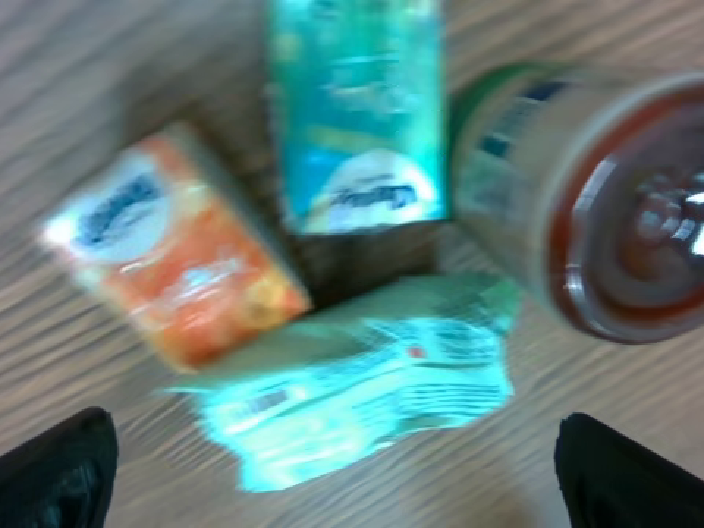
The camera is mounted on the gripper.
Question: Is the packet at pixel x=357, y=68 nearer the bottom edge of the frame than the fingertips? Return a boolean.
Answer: False

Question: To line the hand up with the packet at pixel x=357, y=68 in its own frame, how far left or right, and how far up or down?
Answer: Right by 0.1 inches; up by 2.6 inches

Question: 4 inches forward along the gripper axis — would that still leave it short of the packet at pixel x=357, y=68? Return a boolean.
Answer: False

